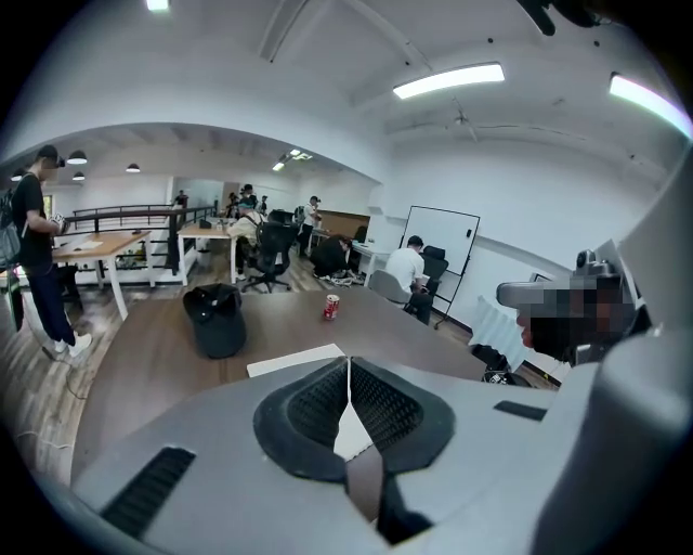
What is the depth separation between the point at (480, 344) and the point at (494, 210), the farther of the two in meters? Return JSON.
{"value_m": 0.37}
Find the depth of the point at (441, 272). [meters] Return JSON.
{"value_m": 2.13}
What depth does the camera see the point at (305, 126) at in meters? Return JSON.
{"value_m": 1.88}
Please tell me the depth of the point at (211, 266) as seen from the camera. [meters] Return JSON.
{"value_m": 2.45}
